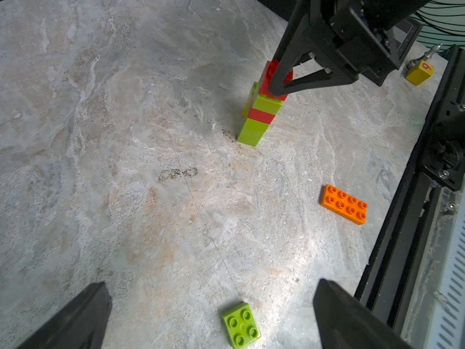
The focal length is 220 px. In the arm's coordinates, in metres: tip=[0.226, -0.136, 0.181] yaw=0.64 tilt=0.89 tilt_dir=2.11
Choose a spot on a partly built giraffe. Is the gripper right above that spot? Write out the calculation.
Partly built giraffe: pixel (257, 121)
Spot straight below the gripper: (192, 278)
Offset right in the image ≈ 0.080 m
Offset up in the image ≈ 0.179 m
Image right, in the arm's axes = (cos(yaw), sin(yaw)) = (cos(0.64), sin(0.64)) = (0.802, 0.597)
Image up, in the arm's axes = (-sin(yaw), cos(yaw)) = (-0.597, 0.802)
Move = offset right * image right + offset up * image up = 0.080 * (0.802, 0.597) + 0.179 * (-0.597, 0.802) = (-0.043, 0.191) m
New position = tip + move = (0.226, -0.136) + (-0.043, 0.191) = (0.183, 0.055) m
Length of the move = sqrt((-0.043)^2 + 0.191^2) = 0.196 m
Lined up (within 0.02 m)? 0.196 >= 0.02, so no
